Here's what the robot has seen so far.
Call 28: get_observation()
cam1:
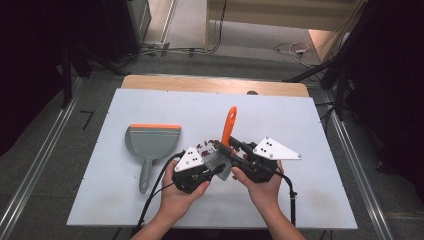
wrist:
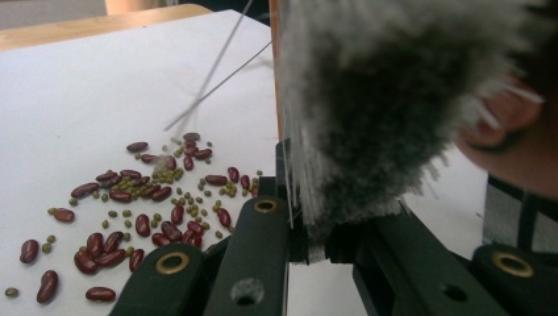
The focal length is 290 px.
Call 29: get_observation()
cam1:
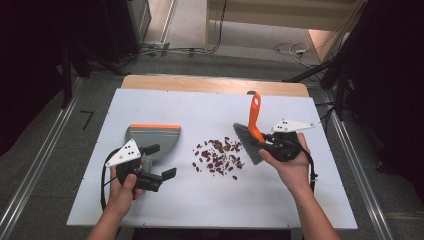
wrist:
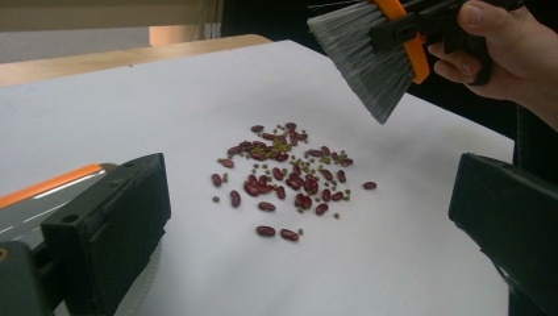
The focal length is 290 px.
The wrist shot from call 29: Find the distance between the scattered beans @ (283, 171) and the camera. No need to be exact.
About 29 cm from the camera.

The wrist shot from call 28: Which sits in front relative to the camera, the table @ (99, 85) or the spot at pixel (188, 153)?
Closer: the spot at pixel (188, 153)

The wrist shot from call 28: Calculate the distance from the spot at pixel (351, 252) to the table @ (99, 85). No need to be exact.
It's about 33 cm.

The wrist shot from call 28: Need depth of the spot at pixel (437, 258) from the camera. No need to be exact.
About 6 cm from the camera.

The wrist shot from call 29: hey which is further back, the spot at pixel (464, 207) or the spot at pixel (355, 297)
The spot at pixel (355, 297).

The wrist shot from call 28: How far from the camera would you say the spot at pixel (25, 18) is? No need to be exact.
About 116 cm.

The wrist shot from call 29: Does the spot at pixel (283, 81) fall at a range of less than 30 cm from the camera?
No

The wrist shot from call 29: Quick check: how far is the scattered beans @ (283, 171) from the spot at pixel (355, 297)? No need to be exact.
Approximately 13 cm.

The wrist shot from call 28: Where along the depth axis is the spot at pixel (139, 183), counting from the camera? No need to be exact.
Approximately 22 cm.

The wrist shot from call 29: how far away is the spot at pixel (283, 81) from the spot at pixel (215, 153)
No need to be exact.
Roughly 23 cm.

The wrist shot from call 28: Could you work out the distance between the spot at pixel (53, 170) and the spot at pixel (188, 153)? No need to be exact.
10 cm or so.

